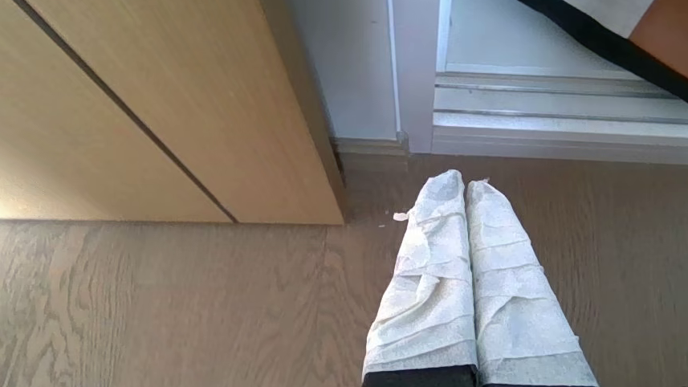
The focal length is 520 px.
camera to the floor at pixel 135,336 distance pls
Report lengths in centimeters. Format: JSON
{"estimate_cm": 72.5}

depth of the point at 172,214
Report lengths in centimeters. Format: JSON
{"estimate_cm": 72.2}

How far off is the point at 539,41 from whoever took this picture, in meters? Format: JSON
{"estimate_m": 0.755}

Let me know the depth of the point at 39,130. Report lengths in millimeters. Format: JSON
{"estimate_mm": 525}

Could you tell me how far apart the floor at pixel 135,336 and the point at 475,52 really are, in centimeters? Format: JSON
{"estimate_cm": 61.9}

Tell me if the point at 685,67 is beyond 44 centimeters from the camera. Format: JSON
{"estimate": true}

